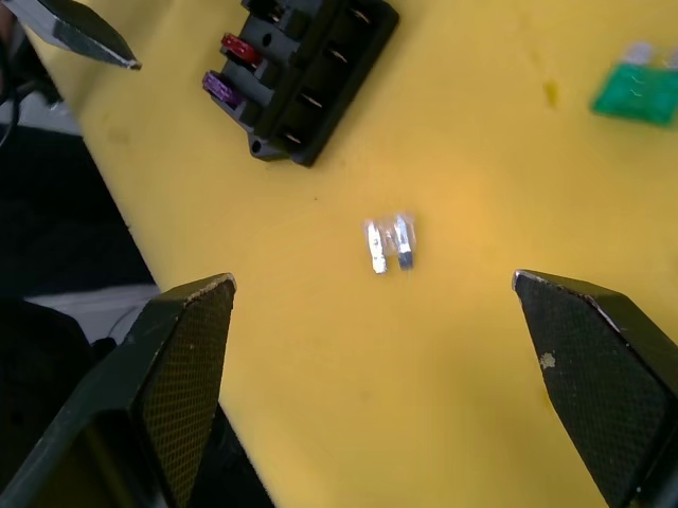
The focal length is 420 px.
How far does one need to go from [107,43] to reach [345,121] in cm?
10.3

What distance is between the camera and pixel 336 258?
0.508 feet

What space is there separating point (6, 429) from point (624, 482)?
24.6cm

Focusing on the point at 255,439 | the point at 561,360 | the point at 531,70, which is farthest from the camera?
the point at 255,439

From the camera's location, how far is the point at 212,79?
0.520 feet

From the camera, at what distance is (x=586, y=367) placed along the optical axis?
7.5 cm

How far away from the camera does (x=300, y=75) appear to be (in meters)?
0.151

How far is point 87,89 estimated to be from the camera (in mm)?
292

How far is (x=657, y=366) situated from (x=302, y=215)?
0.127 meters

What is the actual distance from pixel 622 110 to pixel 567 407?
7.6cm

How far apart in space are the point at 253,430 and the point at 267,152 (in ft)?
0.376

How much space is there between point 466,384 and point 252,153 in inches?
4.94

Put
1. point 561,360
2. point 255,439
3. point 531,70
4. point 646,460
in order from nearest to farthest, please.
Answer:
point 646,460 → point 561,360 → point 531,70 → point 255,439

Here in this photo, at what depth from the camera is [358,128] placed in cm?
15.5

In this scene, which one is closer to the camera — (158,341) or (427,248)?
(158,341)

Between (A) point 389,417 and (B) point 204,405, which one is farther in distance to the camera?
(A) point 389,417

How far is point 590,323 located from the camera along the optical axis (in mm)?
73

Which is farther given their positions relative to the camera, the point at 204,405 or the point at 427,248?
the point at 427,248

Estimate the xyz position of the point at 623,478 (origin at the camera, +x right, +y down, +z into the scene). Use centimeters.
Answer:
(4.6, 3.7, 6.6)

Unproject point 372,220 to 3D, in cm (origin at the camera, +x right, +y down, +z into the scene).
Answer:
(1.1, -1.1, 14.8)

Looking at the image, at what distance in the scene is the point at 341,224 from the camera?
0.509ft

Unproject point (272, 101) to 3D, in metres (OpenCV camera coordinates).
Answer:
(-0.025, -0.056, 0.151)

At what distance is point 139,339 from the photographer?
0.066m
